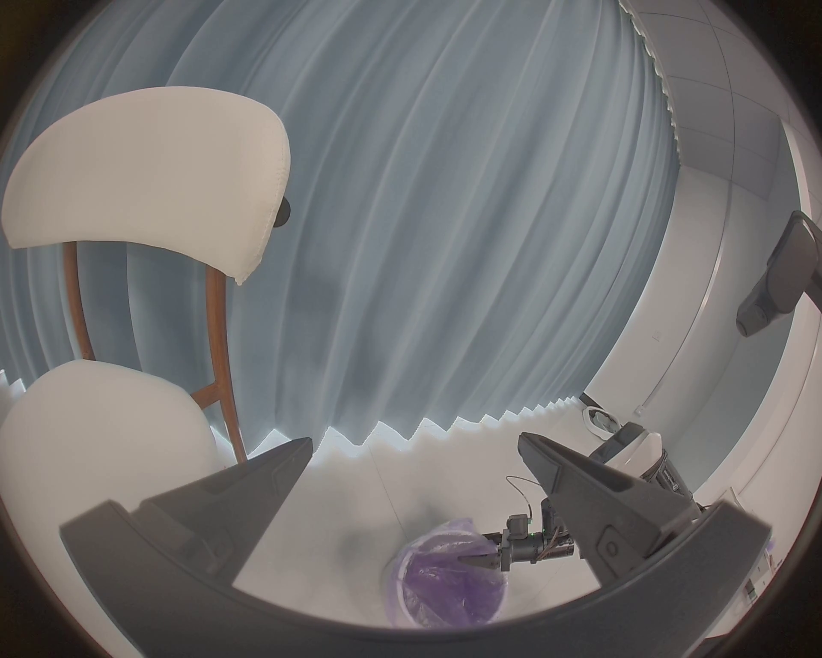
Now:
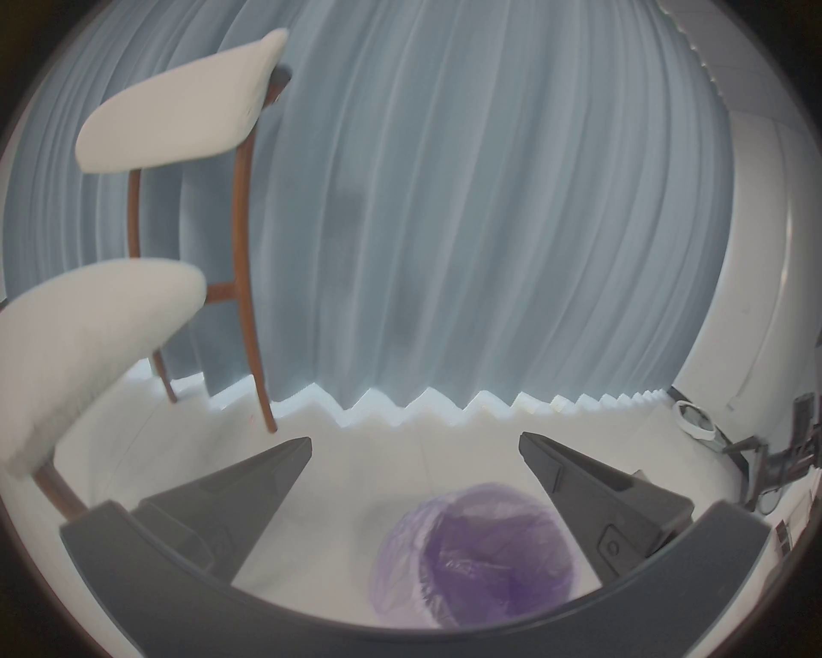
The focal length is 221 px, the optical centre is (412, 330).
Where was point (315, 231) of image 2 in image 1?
[281, 300]
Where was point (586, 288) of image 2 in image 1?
[515, 337]
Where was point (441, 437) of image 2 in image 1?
[394, 464]
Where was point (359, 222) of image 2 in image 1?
[333, 311]
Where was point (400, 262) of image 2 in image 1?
[362, 329]
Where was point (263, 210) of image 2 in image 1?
[231, 295]
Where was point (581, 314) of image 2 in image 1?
[508, 356]
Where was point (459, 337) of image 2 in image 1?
[408, 383]
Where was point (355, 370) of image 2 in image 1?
[321, 422]
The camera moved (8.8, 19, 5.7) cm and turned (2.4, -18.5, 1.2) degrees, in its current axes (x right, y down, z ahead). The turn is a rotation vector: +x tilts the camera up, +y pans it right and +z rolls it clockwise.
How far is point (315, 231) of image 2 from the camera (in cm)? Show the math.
In image 1: (281, 300)
Lens distortion: too large to triangulate
Depth ≈ 46.5 cm
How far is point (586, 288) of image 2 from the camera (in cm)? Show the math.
In image 1: (515, 337)
Lens distortion: too large to triangulate
Depth ≈ 61.7 cm
